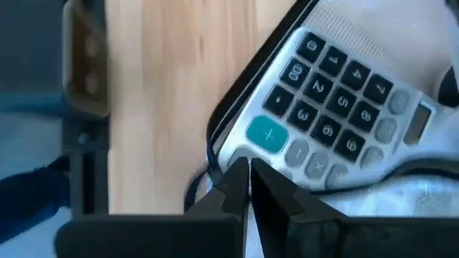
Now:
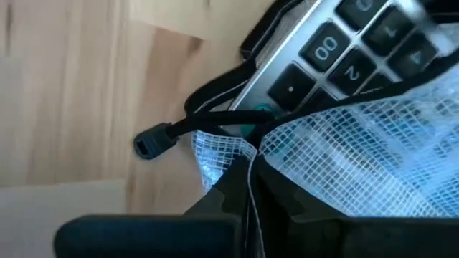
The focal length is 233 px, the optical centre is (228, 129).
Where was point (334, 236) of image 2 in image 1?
on the gripper
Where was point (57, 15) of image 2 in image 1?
[228, 39]
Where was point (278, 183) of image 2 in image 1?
on the gripper
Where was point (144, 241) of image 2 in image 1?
on the gripper
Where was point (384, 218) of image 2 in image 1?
on the gripper
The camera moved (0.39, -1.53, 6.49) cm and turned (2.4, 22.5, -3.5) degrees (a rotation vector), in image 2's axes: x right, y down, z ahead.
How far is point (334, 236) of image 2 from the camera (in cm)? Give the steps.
In image 1: it moves with the camera, so can't triangulate
Depth ≈ 3.8 cm
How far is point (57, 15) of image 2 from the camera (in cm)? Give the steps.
In image 1: (228, 39)
Lens distortion: small
Without the rotation = (228, 39) rotated by (-2.4, -22.5, 3.5) degrees = (138, 41)
Shift in x = 138 − 57 = 81 px
Pixels from centre = 138 − 228 = -90 px
Depth = (focal length × move right − pixels from centre × move ahead) / shift = (233 × 0.39 − (-90) × 6.49) / 81 = (90.87 − (-584.1)) / 81 = 674.97 / 81 = 8.3 cm
